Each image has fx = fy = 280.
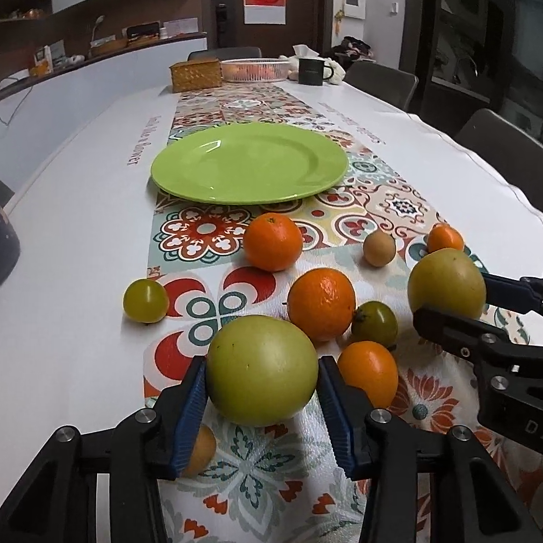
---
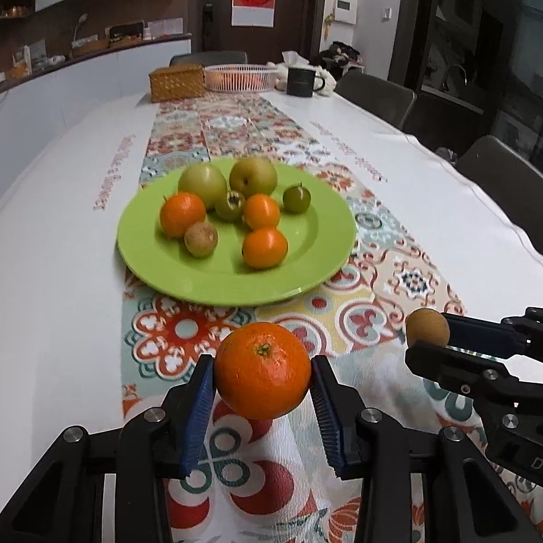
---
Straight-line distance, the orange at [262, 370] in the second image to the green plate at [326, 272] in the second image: 4.7 inches.
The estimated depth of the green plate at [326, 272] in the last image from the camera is 7.9 inches.
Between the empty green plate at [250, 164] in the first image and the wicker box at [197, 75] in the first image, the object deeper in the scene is the wicker box.
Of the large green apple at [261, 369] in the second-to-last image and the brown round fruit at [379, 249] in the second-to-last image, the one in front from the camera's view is the large green apple.
